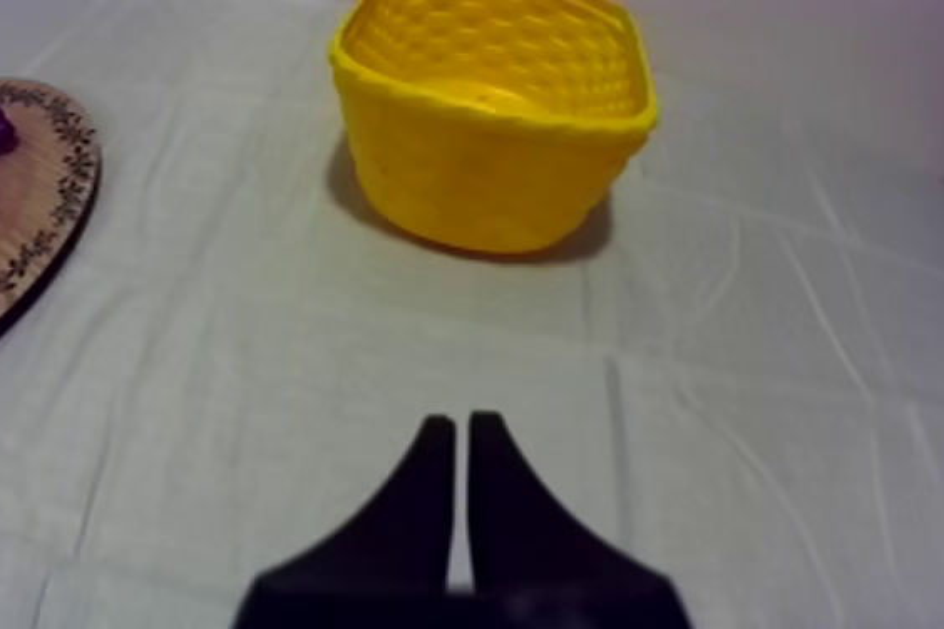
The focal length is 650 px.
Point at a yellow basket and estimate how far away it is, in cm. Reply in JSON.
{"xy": [518, 112], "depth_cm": 29.1}
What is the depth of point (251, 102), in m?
0.433
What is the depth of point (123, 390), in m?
0.269
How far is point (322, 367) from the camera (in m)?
0.305
